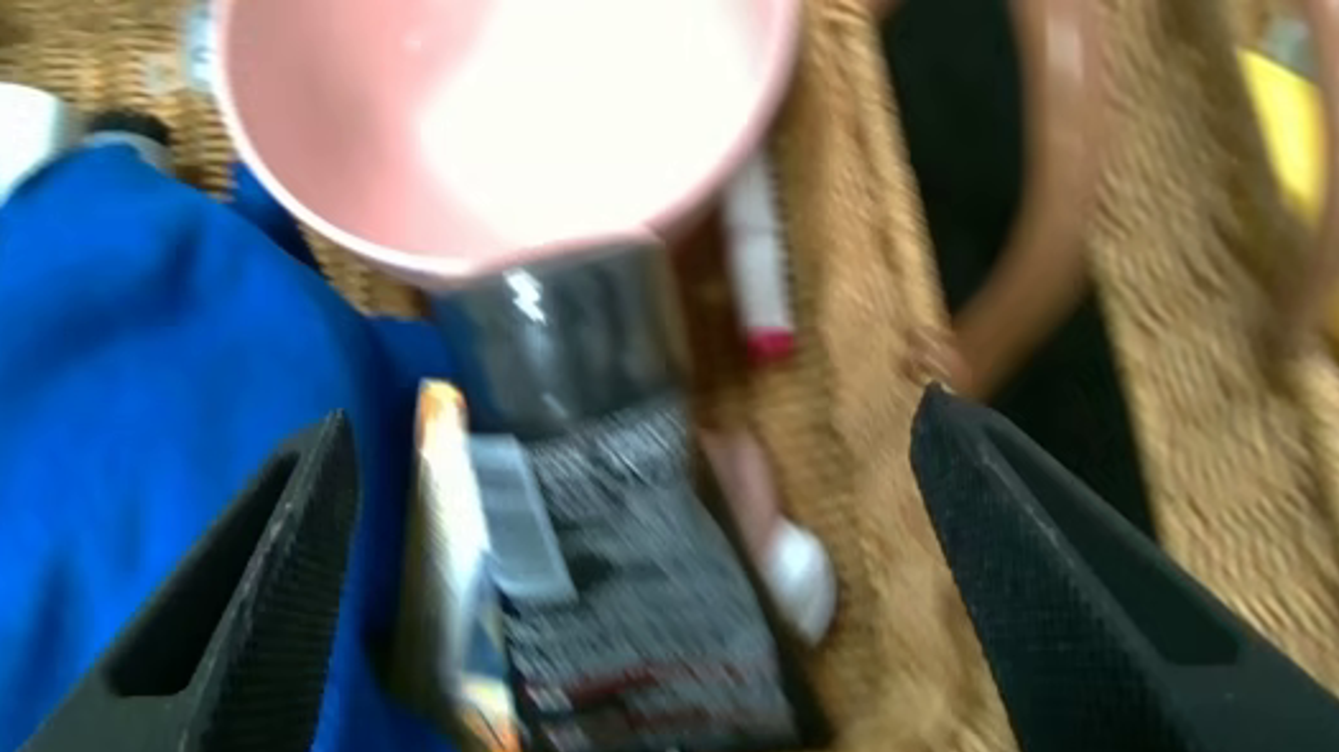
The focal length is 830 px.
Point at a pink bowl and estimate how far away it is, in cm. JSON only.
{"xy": [473, 131], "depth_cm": 26.6}
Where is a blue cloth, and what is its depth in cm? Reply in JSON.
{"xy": [116, 347], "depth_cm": 17.7}
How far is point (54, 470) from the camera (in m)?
0.17
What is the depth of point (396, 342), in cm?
21.6
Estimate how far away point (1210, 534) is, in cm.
22.2
